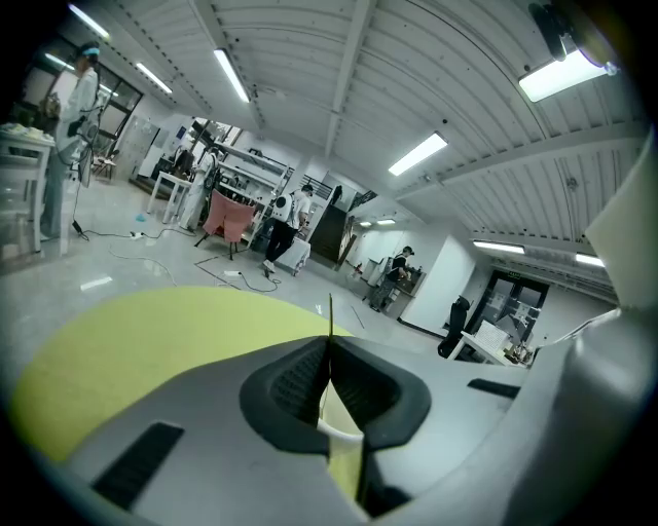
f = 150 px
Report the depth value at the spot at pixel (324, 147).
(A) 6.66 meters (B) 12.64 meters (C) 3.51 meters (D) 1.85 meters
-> C
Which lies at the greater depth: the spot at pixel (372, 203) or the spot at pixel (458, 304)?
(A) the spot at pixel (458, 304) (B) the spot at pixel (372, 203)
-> B
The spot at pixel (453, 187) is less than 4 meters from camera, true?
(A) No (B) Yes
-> B
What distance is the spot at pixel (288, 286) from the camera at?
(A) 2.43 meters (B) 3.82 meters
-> A
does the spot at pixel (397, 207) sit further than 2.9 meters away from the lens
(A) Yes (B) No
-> A
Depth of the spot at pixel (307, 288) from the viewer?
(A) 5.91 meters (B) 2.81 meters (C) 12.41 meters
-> B
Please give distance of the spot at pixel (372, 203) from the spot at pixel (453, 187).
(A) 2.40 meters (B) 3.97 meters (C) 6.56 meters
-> A
